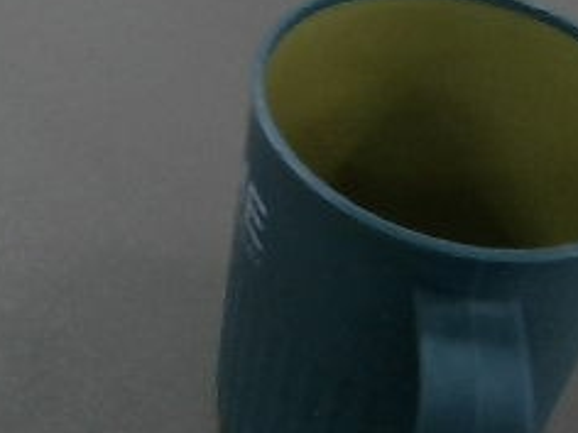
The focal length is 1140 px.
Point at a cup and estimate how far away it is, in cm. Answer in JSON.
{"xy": [461, 162], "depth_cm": 26.8}
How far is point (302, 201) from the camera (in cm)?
19.7
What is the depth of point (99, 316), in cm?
28.9
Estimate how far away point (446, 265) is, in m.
0.186
